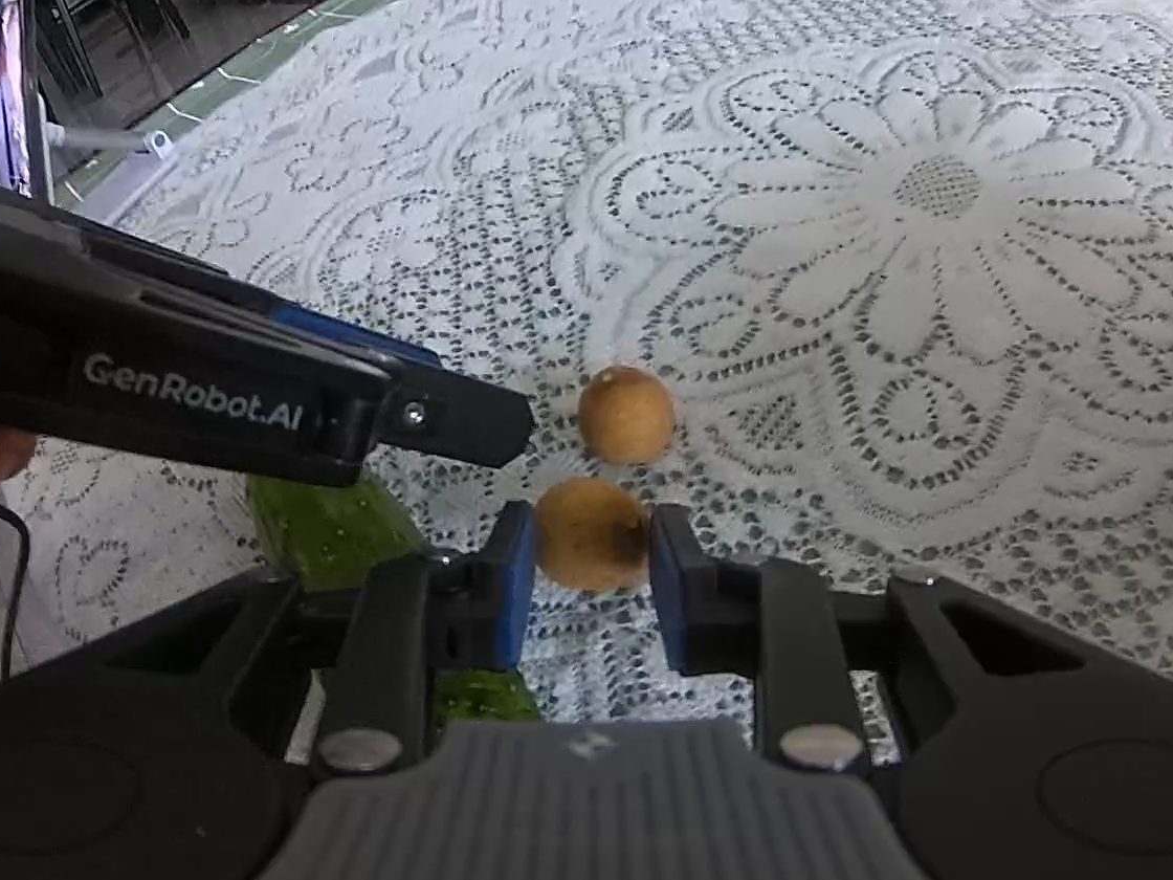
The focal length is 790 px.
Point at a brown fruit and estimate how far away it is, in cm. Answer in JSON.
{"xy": [595, 545], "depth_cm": 13.4}
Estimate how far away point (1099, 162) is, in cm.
24.2
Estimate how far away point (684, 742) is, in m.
0.057
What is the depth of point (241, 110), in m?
0.460
